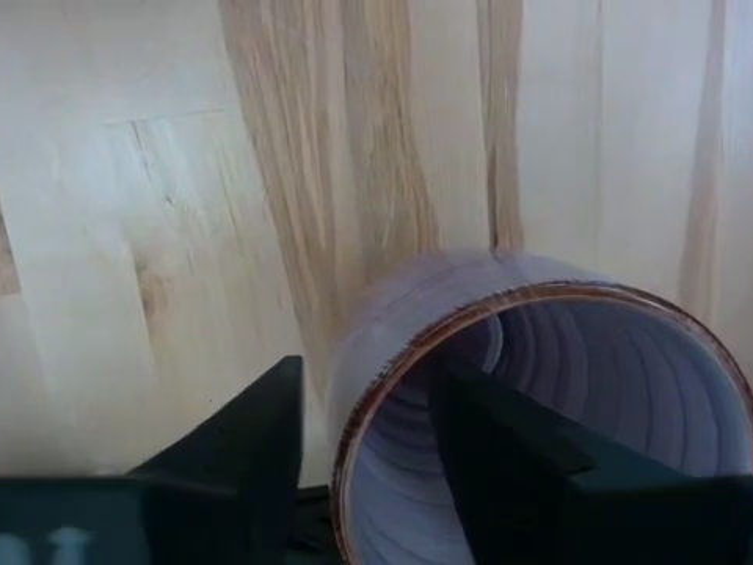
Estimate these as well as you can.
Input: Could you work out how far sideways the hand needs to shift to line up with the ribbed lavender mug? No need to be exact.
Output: Measured sideways from the fingers, the position of the ribbed lavender mug is 58 mm to the right.
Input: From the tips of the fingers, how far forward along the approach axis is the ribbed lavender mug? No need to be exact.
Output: Moving straight along its axis, the tool tip reaches the level of the ribbed lavender mug after 29 mm.
